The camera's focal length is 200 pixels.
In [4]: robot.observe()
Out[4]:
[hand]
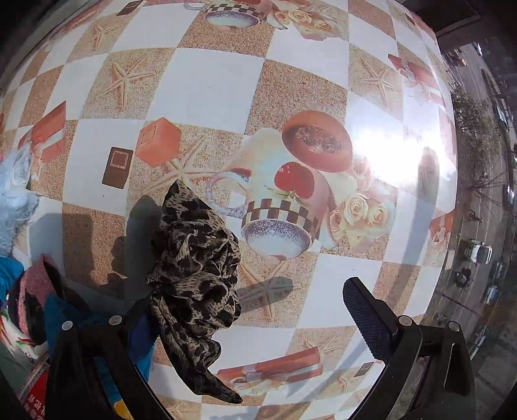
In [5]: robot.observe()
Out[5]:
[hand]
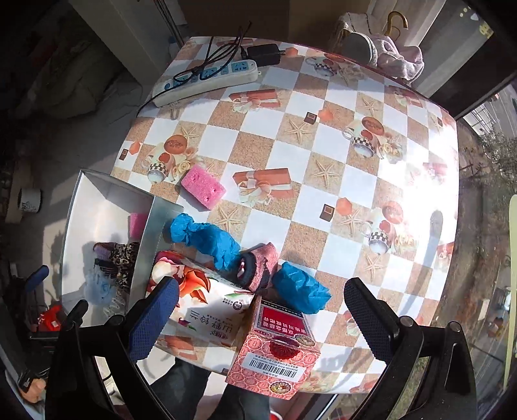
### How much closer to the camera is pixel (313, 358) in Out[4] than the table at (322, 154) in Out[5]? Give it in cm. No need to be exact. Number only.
18

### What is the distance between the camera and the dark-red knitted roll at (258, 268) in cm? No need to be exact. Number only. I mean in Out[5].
27

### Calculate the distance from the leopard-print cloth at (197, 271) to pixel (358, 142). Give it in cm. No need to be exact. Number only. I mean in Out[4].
14

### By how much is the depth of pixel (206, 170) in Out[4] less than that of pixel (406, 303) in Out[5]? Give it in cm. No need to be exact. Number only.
18

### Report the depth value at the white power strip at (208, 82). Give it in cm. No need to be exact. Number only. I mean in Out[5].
32

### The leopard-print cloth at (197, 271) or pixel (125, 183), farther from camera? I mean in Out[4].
pixel (125, 183)

